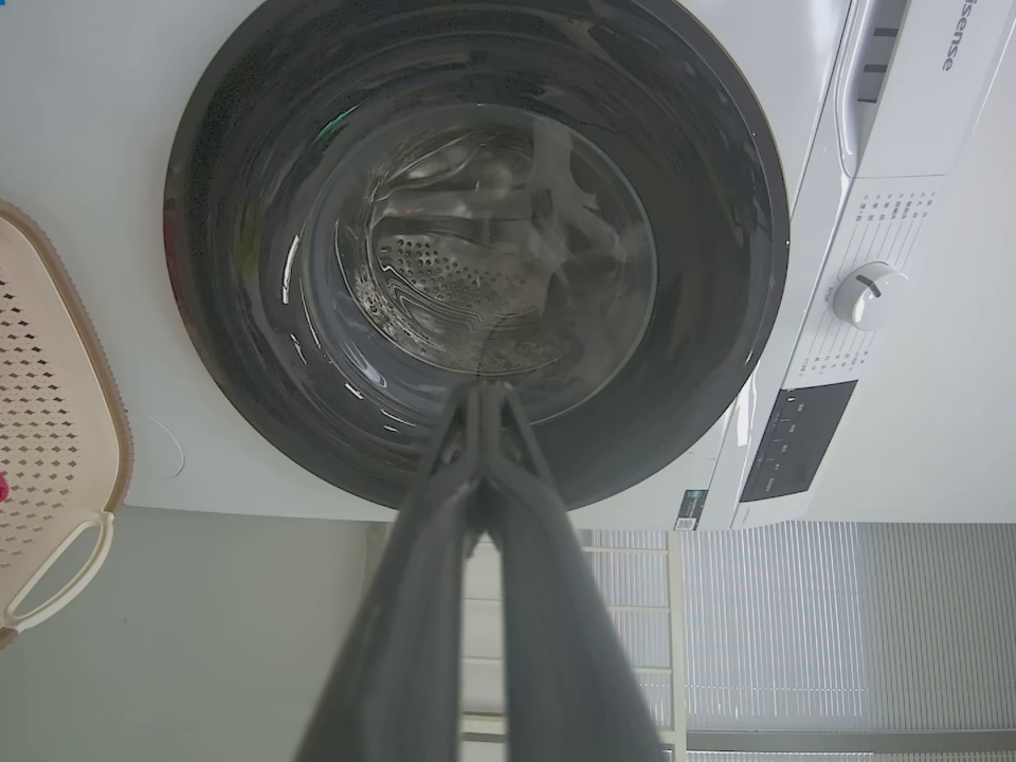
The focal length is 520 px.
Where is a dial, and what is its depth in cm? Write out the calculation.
Location: (869, 294)
Endpoints: (852, 325), (887, 265)
Size in pixels = sqrt((887 - 852)**2 + (325 - 265)**2) = 69 px
Actual size ~ 5.6 cm
Distance from the camera = focal length * actual size / size in pixels = 520 * 5.6 / 69 = 42.2 cm
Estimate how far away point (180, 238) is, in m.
0.407
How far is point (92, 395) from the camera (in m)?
0.466
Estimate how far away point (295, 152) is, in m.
0.388
